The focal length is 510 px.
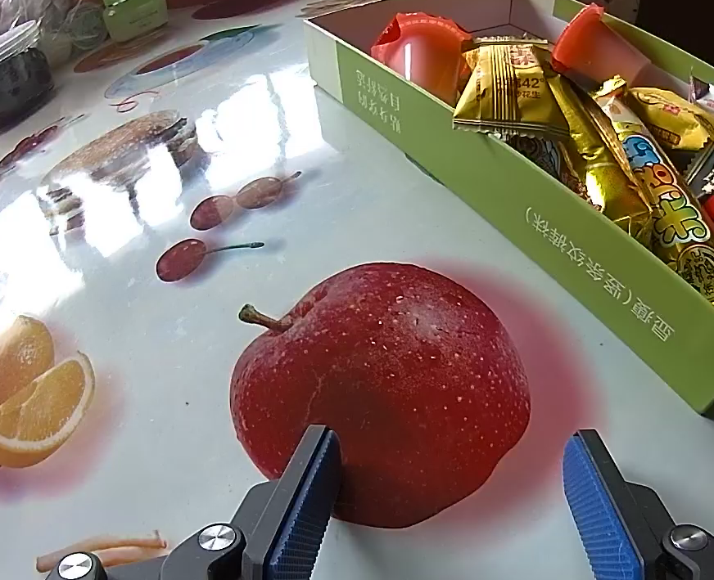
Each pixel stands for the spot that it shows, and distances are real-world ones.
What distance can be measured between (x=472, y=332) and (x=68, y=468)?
0.436ft

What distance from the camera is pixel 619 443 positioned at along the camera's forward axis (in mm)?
117

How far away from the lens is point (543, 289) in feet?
0.50

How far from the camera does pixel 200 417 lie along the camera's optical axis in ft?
0.45

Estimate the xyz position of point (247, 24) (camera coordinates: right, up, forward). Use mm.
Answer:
(-91, 202, 343)

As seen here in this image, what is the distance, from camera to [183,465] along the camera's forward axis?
12.9cm

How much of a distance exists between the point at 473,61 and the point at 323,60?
0.09m

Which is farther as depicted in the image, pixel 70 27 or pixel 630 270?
pixel 70 27

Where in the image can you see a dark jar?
(15,71)

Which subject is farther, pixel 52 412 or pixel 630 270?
pixel 52 412

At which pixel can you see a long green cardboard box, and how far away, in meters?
(534, 229), 0.152 meters

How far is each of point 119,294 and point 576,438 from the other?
0.521 ft

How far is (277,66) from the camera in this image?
0.28m

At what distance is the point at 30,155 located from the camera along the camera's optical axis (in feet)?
0.86

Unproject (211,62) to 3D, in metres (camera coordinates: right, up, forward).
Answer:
(-0.100, 0.148, 0.298)

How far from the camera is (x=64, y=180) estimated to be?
0.23 metres

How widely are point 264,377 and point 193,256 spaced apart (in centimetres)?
6.2

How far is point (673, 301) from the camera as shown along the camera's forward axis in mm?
110

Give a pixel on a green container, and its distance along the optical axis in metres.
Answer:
(133,2), 0.336 metres

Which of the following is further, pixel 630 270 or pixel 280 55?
pixel 280 55
